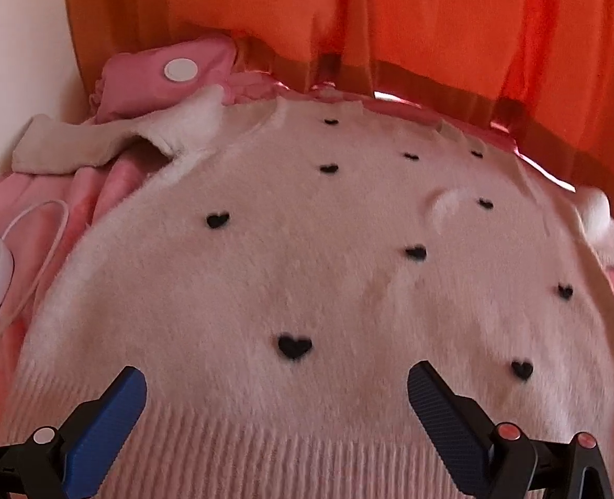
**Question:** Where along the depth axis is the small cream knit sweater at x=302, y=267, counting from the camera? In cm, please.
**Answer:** approximately 22.8 cm

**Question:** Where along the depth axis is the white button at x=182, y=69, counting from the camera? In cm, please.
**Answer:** approximately 45.8 cm

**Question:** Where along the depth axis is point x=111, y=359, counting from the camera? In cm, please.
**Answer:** approximately 16.1 cm

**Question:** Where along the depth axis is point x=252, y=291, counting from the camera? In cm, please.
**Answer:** approximately 21.0 cm

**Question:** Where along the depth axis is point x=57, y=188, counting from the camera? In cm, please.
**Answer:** approximately 31.5 cm

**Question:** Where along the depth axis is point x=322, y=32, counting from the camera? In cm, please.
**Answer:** approximately 45.0 cm

